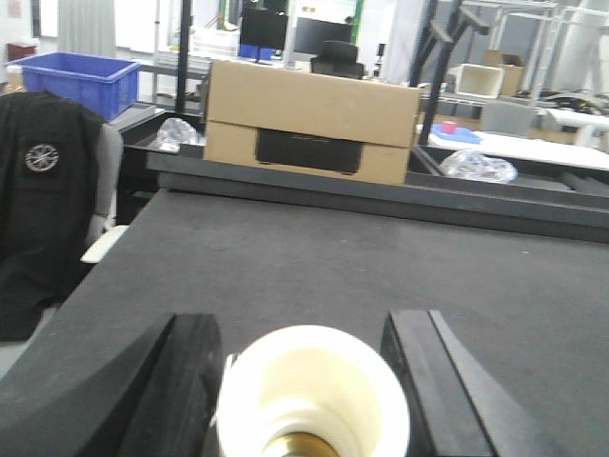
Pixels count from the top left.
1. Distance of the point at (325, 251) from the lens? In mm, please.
864 mm
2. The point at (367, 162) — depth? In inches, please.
41.2 in
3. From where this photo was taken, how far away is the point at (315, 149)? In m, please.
1.031 m
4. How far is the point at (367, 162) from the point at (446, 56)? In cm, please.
88.9 cm
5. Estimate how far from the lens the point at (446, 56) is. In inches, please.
67.4 in
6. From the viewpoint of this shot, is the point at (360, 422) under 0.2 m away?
yes
